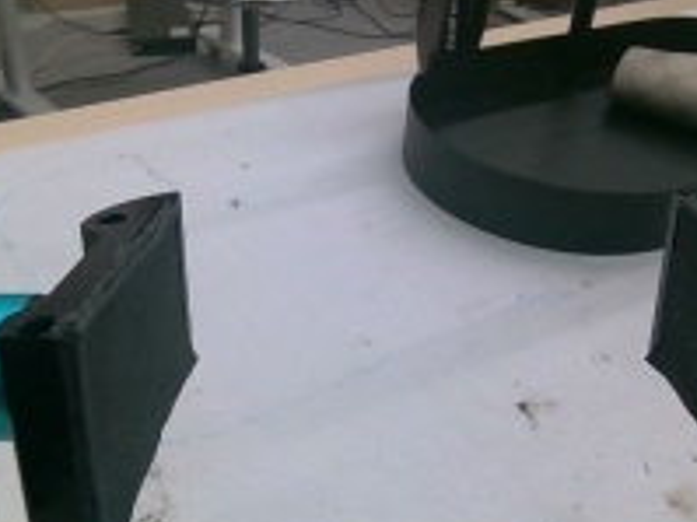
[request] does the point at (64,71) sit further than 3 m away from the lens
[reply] No
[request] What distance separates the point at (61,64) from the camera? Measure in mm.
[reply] Around 2035 mm
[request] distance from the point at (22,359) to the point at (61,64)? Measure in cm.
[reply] Around 216.4 cm
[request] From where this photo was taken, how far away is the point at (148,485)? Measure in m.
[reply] Around 0.213 m
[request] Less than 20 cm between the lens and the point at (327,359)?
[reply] No
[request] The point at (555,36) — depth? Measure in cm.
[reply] Around 43.3 cm
